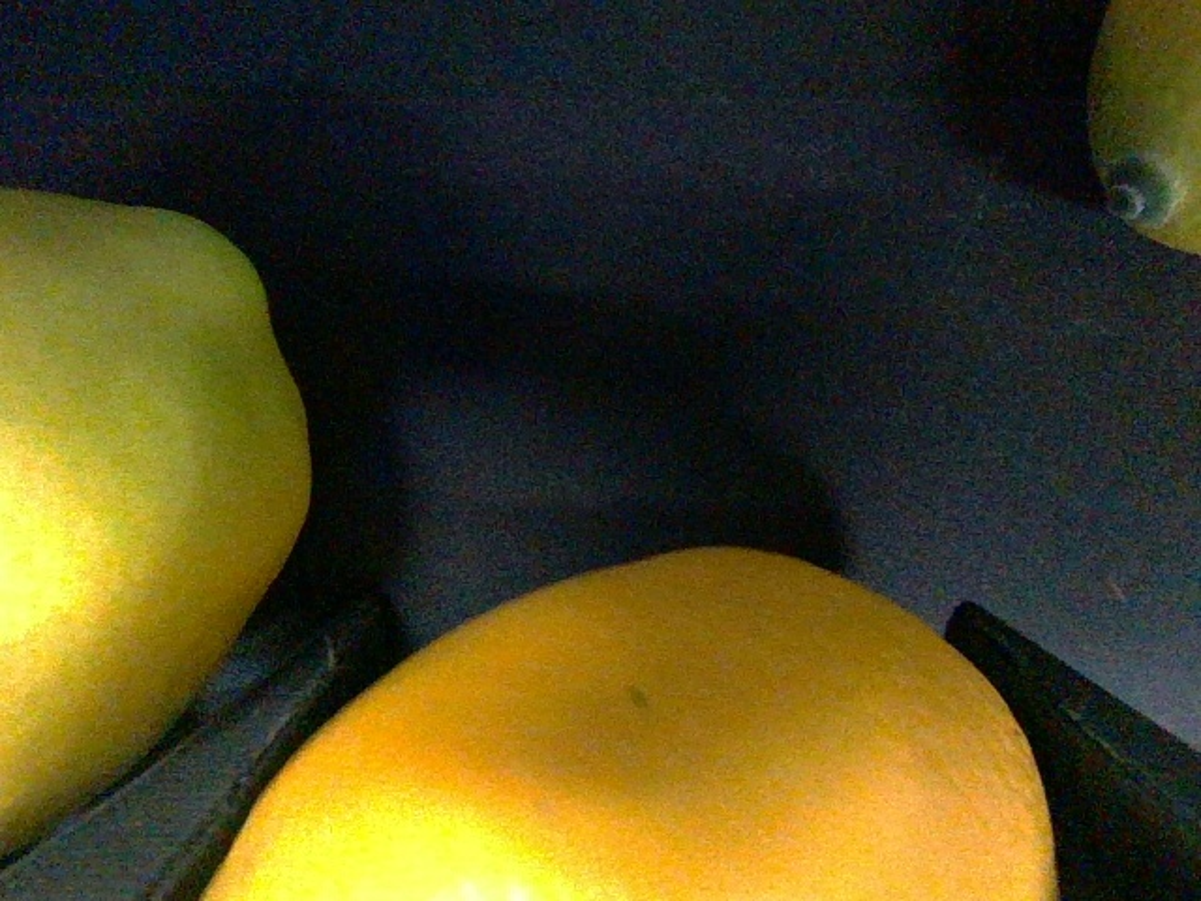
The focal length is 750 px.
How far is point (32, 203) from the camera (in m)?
0.076
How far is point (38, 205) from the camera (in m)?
0.076
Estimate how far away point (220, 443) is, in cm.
7.7
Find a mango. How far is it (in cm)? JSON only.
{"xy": [640, 749], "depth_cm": 5.8}
